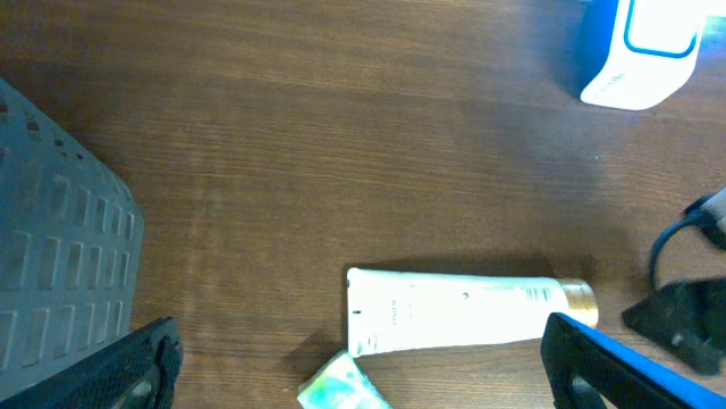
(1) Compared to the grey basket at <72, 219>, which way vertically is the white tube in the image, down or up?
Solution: down
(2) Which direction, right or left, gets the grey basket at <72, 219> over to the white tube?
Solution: right
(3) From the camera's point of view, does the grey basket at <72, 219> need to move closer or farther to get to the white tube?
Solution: farther
